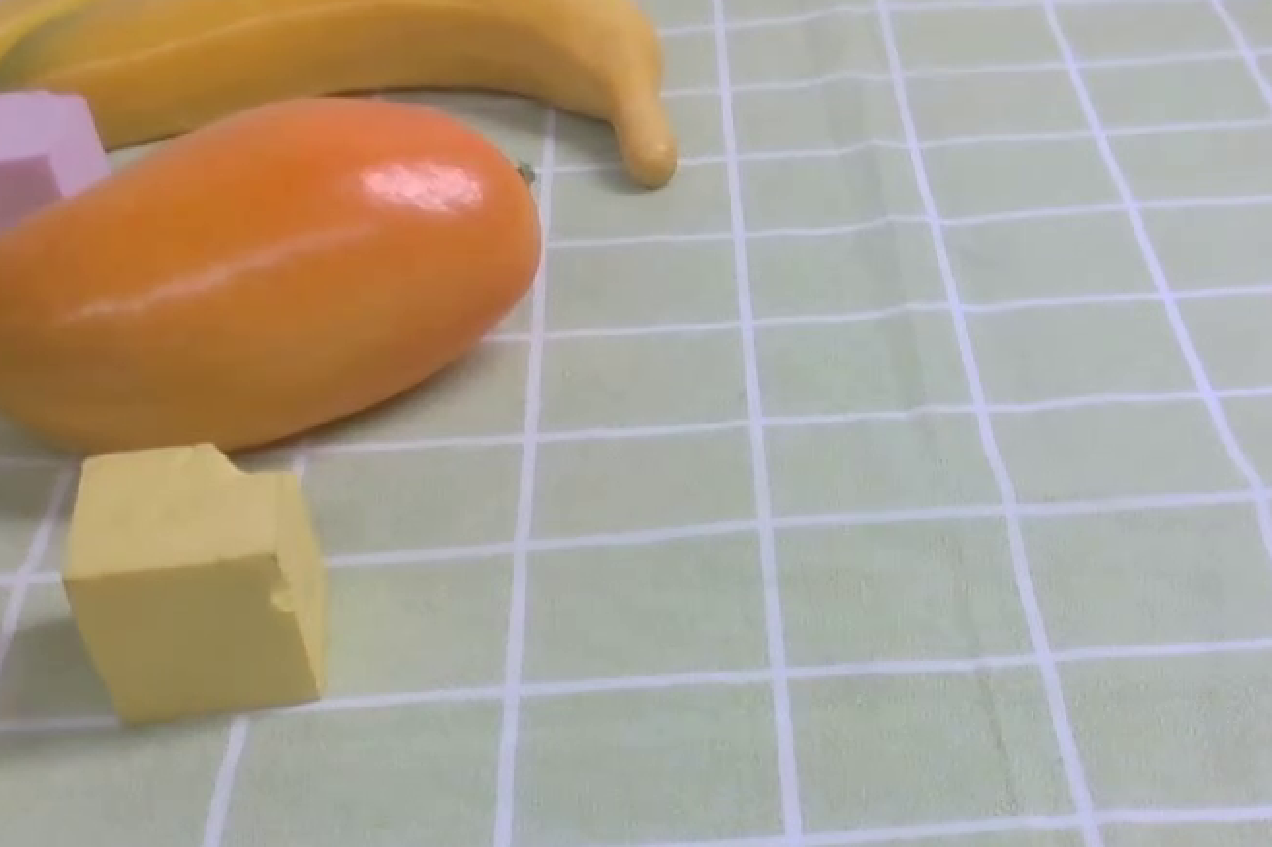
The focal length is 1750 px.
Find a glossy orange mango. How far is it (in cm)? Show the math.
Location: (282, 270)
Opposite edges: (180, 137), (304, 430)
Apparent span = sqrt((304 - 180)^2 + (430 - 137)^2) = 318 px
Real span: about 6.5 cm
Depth = focal length * real span / apparent span = 1750 * 6.5 / 318 = 35.8 cm
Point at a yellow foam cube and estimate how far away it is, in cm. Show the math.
Location: (196, 584)
Opposite edges: (177, 447), (210, 715)
Apparent span = sqrt((210 - 177)^2 + (715 - 447)^2) = 270 px
Real span: about 4.8 cm
Depth = focal length * real span / apparent span = 1750 * 4.8 / 270 = 31.1 cm
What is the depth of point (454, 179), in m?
0.366
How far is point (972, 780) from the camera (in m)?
0.298
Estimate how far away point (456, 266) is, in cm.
36.5
